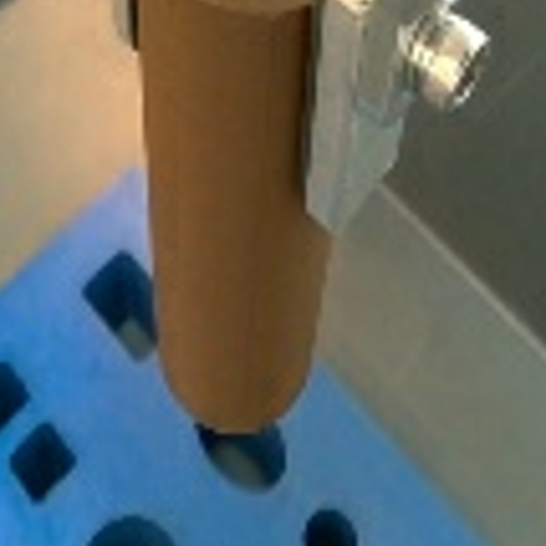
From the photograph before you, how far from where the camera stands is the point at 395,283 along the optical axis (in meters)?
0.449

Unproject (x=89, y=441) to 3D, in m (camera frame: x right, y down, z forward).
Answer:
(-0.080, 0.055, 0.341)

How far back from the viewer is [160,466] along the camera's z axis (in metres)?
0.339

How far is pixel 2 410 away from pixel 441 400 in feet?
0.724

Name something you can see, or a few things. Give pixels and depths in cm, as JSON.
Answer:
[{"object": "peg", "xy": [232, 160], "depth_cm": 13.2}]

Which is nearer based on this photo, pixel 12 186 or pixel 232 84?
pixel 232 84

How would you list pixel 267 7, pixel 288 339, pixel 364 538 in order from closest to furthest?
pixel 267 7, pixel 288 339, pixel 364 538

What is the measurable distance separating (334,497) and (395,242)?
15.4 cm

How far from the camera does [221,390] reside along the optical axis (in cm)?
17.5

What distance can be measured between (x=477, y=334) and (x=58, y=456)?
22.6 cm

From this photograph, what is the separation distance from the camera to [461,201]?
17.36 inches

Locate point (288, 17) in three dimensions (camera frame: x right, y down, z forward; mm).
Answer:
(2, -27, 114)

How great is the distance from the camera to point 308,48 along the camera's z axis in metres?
0.120

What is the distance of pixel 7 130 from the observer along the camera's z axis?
47.5cm

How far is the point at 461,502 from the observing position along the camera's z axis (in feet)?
1.308

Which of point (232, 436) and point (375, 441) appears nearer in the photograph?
point (375, 441)

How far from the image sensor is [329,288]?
44.3 centimetres

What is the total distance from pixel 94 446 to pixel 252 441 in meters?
0.081
